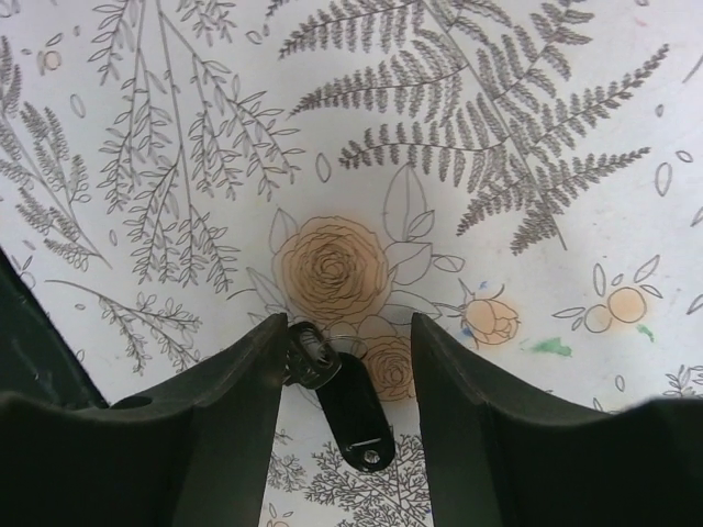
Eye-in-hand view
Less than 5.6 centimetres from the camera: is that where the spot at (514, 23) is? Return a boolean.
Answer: False
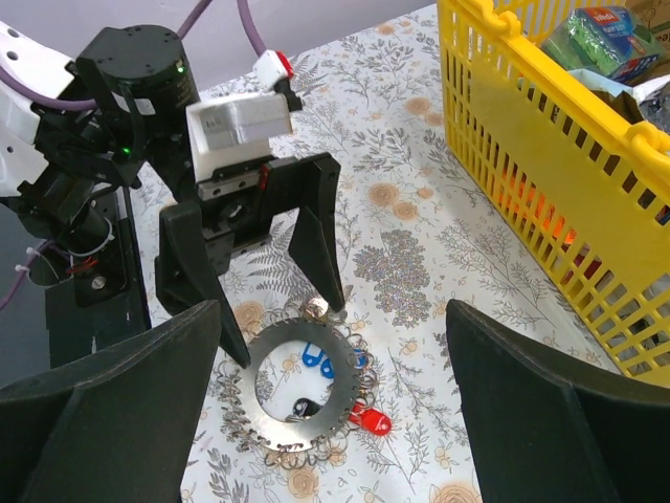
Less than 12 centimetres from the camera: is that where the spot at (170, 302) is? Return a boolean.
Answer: False
